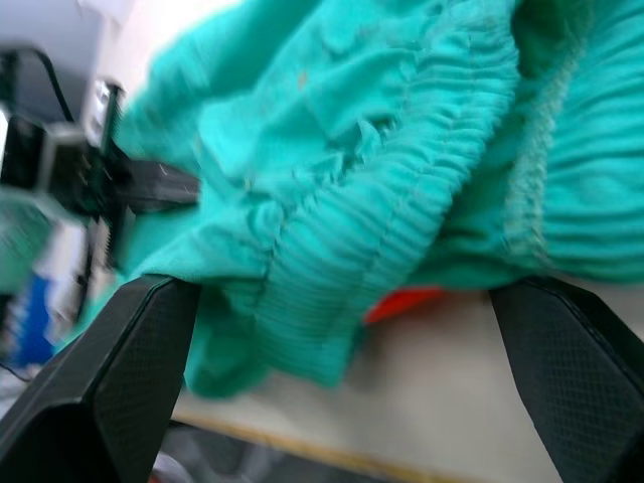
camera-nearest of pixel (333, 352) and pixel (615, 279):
pixel (615, 279)
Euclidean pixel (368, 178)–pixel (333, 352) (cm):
4
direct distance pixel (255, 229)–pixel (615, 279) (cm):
7
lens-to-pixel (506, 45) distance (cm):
7
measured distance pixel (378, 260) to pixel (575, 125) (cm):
4
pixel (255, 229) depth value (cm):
8
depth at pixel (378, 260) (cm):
7
